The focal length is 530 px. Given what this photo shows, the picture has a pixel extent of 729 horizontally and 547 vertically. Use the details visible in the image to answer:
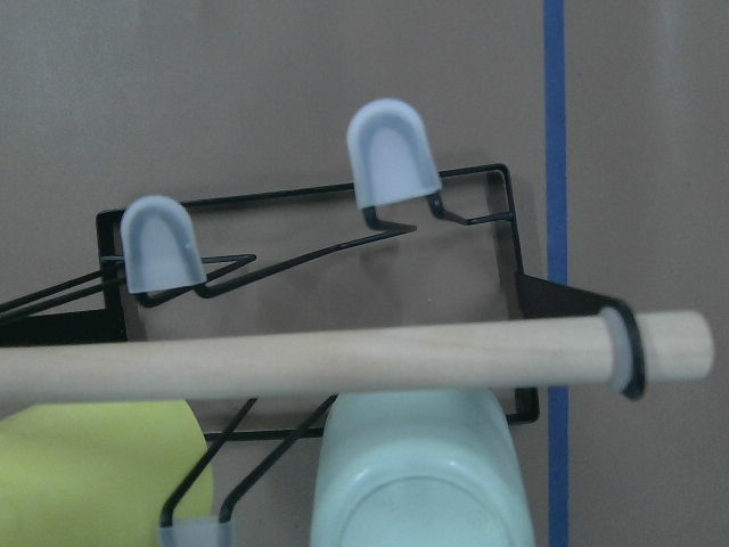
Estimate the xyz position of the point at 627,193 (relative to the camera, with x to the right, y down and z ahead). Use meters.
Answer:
(0.134, -0.042, 0.269)

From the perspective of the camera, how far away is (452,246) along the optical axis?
282 mm

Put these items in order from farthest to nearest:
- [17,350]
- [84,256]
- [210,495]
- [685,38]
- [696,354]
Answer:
[84,256] → [685,38] → [210,495] → [17,350] → [696,354]

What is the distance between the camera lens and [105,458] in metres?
0.174

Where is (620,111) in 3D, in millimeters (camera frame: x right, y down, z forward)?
(130, -84, 268)

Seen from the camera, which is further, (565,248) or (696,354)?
(565,248)

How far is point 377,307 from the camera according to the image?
288 mm

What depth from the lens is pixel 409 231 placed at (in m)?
0.283

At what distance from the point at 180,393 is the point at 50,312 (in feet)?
0.817

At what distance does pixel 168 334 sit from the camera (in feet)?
1.011

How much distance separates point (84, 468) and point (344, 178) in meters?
0.185

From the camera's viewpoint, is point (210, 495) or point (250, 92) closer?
point (210, 495)

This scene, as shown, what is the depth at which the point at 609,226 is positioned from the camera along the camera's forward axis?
0.271 m

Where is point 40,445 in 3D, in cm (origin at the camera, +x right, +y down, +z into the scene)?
(-10.4, 5.4, 16.9)

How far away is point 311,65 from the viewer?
0.291 metres

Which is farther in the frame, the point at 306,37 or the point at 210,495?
the point at 306,37

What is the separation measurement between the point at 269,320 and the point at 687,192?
0.750ft

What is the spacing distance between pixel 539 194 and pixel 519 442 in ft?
0.433

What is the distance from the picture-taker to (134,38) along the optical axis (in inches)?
12.04

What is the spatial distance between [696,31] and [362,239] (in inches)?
7.74

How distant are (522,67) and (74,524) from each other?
275 millimetres

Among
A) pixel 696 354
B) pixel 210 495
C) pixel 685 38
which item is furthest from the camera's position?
pixel 685 38

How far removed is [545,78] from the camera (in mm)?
273
